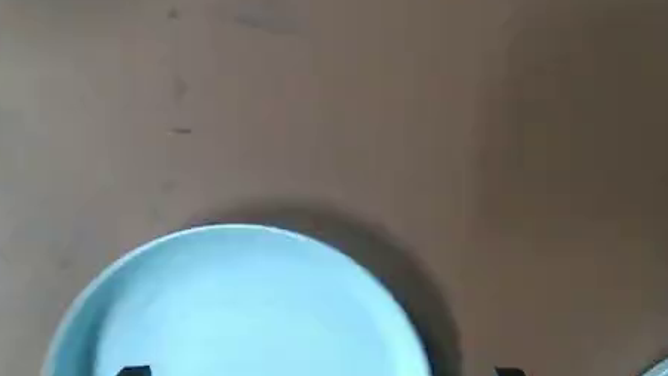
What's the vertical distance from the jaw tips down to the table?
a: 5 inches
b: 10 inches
a
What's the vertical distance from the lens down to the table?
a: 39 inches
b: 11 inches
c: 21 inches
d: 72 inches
b
